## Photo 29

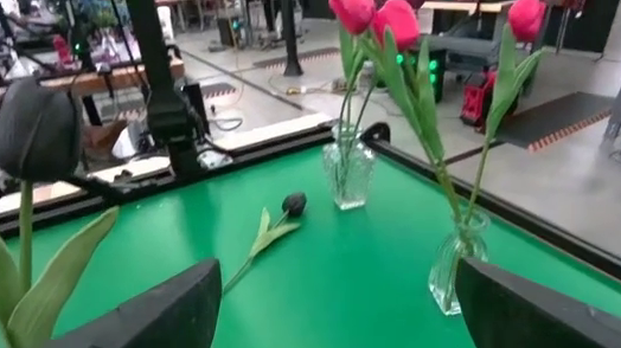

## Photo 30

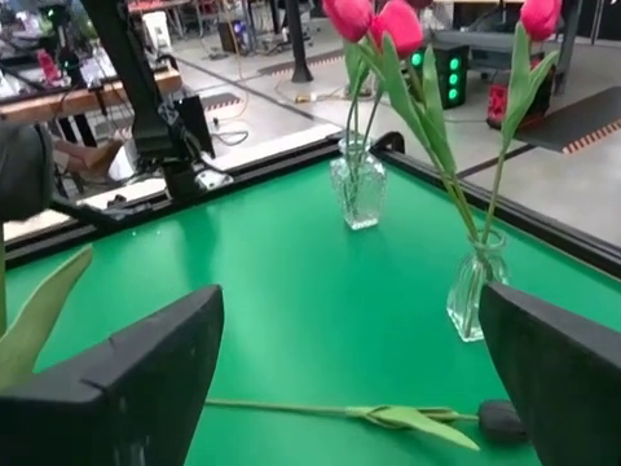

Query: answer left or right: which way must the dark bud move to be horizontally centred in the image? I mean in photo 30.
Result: right
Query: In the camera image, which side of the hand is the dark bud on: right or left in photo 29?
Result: left
